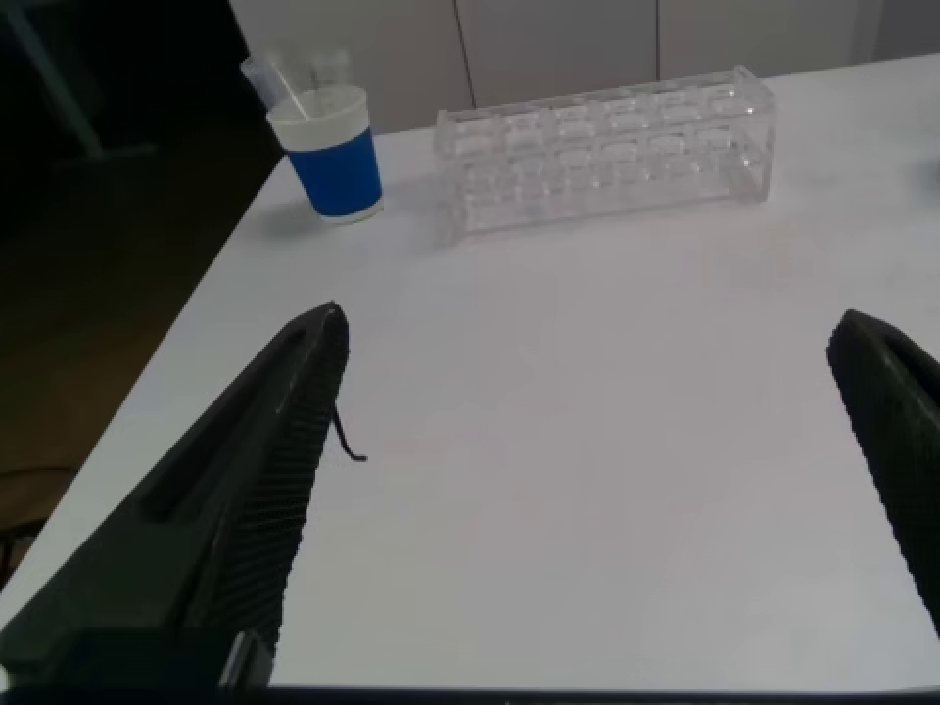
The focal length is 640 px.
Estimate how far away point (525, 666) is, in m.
0.241
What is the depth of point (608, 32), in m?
1.269
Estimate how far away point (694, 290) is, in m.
0.396
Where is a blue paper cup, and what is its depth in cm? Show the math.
Pixel: (326, 128)
Endpoints: (312, 93), (354, 219)
Size in pixels = √((354 − 312)² + (219 − 93)²) = 133 px
Physical size ≈ 10.3 cm
Depth = focal length × physical size ÷ size in pixels = 640 × 10.3 ÷ 133 = 49.6 cm
